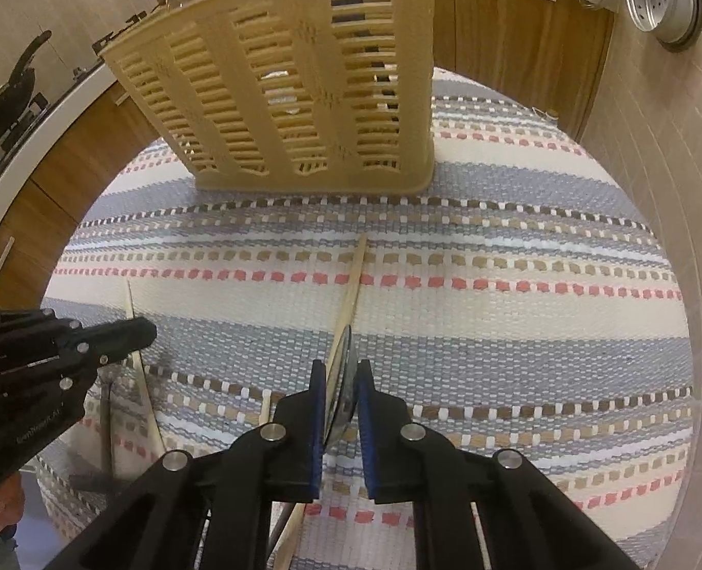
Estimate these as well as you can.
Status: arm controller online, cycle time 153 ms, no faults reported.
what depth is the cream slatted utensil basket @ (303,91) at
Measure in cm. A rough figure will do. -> 13 centimetres
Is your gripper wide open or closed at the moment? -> My gripper is closed, with its fingertips nearly together.
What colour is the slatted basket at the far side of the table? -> The slatted basket is a yellowish tan.
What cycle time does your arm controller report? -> My arm controller reports a cycle time of 153 ms.
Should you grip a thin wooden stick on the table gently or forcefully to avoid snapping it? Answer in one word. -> Gently
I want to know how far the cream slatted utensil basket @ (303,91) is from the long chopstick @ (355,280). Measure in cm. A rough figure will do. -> 11 centimetres
